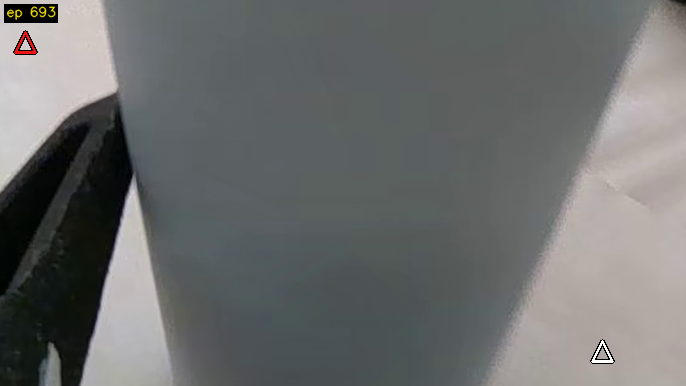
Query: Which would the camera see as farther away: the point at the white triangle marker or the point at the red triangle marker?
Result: The point at the red triangle marker is the more distant one.
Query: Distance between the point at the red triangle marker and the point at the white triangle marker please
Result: Looks like 21.6 centimetres.
